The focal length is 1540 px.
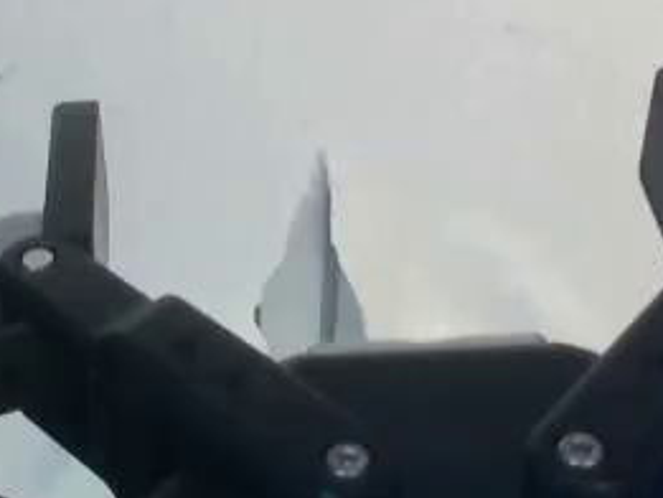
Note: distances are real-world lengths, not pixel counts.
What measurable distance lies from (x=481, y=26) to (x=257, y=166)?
12.1 centimetres

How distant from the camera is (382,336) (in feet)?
2.66

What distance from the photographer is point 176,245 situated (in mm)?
765

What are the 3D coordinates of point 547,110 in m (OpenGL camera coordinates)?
(0.098, 0.063, -0.733)

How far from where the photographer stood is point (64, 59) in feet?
2.26

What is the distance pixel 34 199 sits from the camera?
73.6 centimetres

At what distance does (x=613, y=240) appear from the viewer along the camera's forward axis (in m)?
0.79

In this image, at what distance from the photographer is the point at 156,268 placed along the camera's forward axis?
77.3 cm

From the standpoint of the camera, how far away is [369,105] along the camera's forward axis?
72.1cm

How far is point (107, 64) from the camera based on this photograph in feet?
2.27

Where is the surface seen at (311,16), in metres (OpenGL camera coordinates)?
(-0.009, 0.102, -0.688)

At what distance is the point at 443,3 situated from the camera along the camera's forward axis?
0.69 m

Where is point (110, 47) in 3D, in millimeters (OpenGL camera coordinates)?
(-98, 90, -688)

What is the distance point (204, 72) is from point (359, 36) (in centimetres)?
7.1
